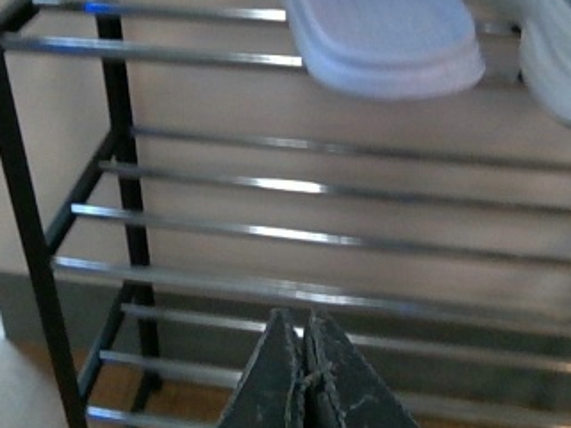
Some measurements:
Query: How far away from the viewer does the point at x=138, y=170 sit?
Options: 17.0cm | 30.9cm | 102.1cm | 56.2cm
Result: 56.2cm
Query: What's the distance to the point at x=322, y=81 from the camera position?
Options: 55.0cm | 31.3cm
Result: 31.3cm
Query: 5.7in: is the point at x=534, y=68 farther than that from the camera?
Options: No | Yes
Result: Yes
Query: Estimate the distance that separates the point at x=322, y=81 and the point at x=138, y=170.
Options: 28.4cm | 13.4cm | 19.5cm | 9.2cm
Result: 28.4cm
